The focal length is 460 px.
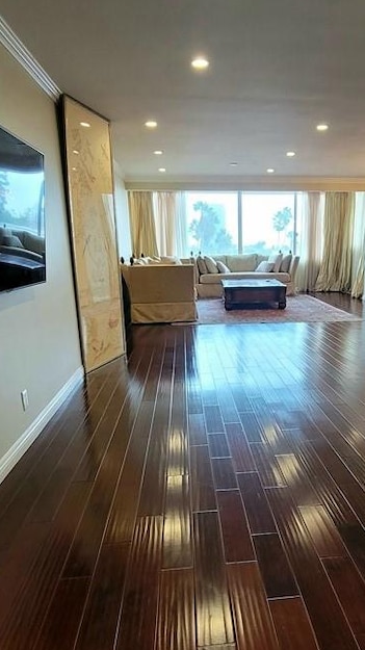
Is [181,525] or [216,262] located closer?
[181,525]

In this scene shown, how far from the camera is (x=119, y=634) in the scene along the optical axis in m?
1.44

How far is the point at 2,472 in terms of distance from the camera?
2584mm

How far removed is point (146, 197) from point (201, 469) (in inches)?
366

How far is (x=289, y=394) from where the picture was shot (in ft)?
12.4

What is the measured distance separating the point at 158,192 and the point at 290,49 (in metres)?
7.74

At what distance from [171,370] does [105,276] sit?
129 cm

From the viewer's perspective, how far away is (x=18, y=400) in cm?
294

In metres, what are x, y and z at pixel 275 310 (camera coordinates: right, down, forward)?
(1.75, -0.22, 8.48)

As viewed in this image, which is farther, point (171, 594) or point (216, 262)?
point (216, 262)

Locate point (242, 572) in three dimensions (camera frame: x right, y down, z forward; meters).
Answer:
(0.23, 0.97, 1.67)

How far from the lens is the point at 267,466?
253 cm

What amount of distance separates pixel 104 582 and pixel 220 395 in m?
2.23

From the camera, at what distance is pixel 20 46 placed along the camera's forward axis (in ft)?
10.9

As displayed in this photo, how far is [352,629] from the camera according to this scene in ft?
4.42

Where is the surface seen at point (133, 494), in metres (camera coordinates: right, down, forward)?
(-0.24, 0.88, 2.32)

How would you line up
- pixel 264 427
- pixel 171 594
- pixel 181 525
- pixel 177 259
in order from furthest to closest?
pixel 177 259, pixel 264 427, pixel 181 525, pixel 171 594

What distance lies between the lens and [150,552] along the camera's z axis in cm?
184

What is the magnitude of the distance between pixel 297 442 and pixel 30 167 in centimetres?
233

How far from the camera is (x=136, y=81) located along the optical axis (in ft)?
13.3

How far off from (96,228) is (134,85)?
4.50ft

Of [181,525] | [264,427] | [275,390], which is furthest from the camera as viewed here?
[275,390]

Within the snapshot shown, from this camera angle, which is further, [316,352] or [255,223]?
[255,223]
